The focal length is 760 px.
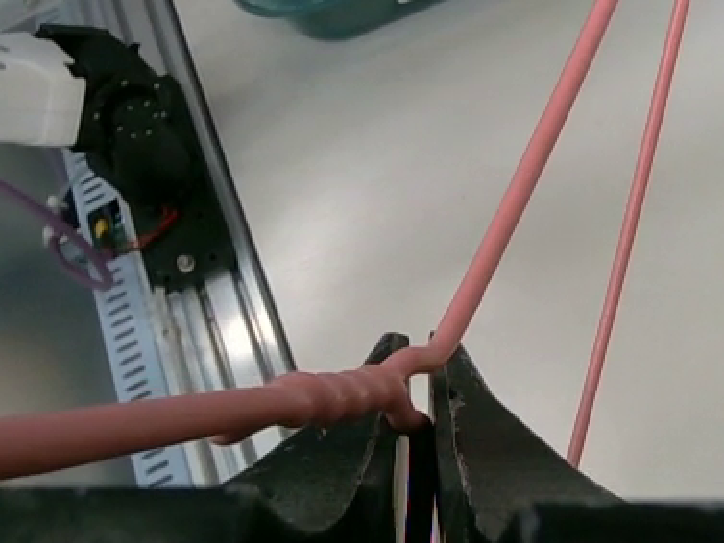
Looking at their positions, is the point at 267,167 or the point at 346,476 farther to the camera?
the point at 267,167

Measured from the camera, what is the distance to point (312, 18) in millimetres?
589

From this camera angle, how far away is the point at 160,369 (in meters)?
0.575

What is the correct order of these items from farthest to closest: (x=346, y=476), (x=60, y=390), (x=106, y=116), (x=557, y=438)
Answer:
(x=60, y=390)
(x=106, y=116)
(x=557, y=438)
(x=346, y=476)

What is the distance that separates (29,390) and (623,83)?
509 millimetres

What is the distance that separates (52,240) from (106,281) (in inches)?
2.56

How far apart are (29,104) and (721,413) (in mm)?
466

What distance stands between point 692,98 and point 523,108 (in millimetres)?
124

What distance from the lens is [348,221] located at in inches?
22.62

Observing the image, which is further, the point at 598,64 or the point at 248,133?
the point at 248,133

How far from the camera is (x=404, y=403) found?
0.106m

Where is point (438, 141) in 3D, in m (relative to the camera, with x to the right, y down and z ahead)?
(0.060, -0.101, 0.575)

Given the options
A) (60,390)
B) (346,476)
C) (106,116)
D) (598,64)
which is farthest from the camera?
(60,390)

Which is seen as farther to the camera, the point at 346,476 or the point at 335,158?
the point at 335,158

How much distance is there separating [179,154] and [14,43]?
13.8cm

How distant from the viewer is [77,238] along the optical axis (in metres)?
0.609

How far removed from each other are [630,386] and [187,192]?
14.36 inches

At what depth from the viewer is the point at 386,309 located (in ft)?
1.769

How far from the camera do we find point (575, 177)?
20.88 inches

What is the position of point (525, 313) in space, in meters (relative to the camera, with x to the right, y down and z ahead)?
(0.112, 0.029, 0.507)

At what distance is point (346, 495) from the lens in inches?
2.89

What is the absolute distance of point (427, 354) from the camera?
0.127 m

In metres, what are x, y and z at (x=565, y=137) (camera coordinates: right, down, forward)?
(0.151, -0.100, 0.544)
